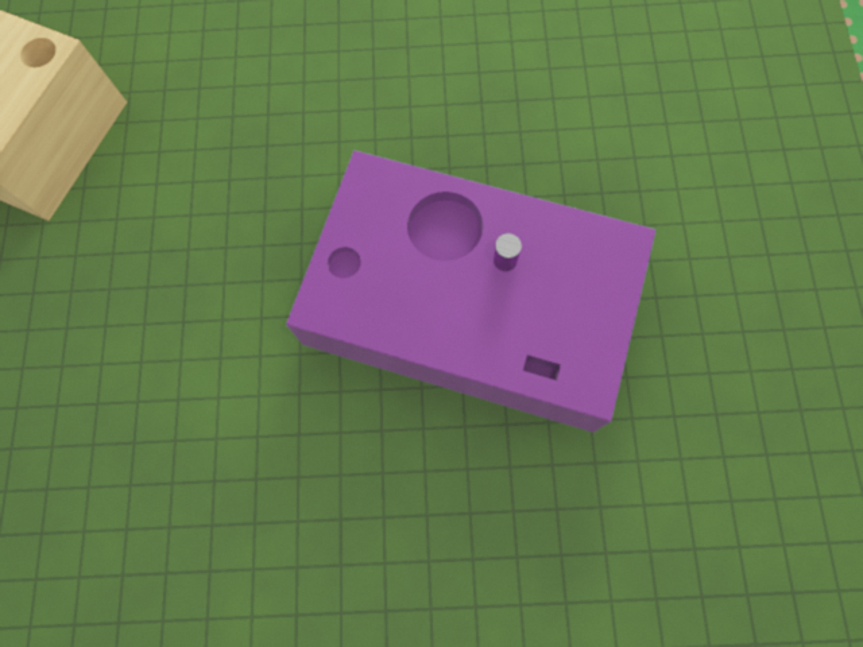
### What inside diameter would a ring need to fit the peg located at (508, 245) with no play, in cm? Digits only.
1.2

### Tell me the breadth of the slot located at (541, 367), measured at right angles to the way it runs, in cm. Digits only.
0.8

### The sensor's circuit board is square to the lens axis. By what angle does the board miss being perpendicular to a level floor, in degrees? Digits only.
73

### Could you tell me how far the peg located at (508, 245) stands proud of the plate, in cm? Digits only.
1.8

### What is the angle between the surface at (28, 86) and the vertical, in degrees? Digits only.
90

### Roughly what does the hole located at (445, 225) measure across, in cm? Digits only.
3.8

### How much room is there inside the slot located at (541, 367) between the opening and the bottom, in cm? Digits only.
1.0

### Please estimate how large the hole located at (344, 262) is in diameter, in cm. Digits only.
1.7

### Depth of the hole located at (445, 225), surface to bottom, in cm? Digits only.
1.0

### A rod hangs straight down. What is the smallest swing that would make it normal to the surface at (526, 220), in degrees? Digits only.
0

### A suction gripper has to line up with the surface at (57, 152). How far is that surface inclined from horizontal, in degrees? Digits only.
90

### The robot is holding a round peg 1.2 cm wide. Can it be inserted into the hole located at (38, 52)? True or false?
True.

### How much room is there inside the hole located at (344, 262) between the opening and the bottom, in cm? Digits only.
0.6

